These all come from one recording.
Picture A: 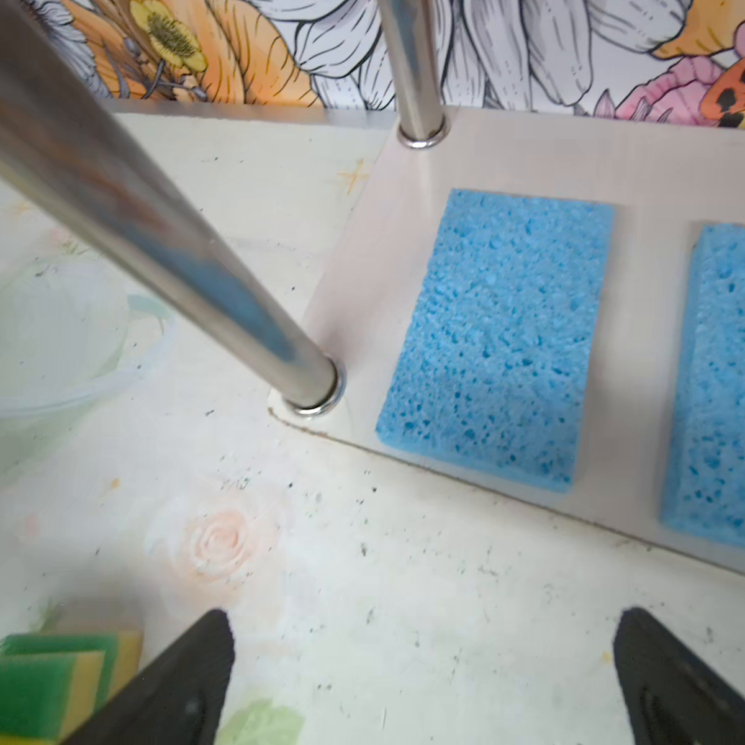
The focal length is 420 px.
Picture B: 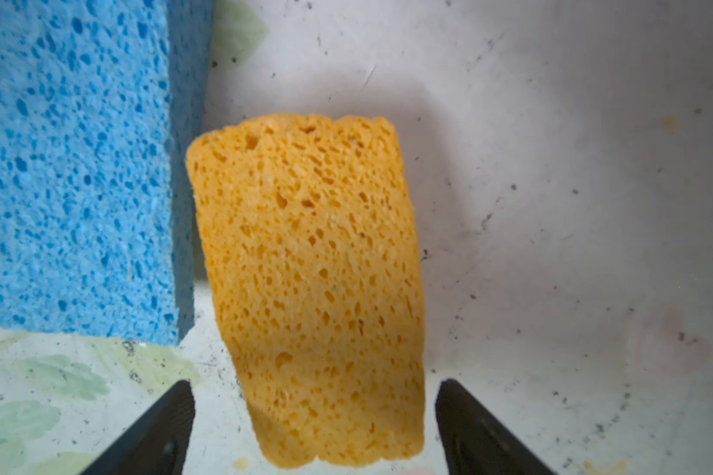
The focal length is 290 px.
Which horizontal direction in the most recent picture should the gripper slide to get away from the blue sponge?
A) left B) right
B
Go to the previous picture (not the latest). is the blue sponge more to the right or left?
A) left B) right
B
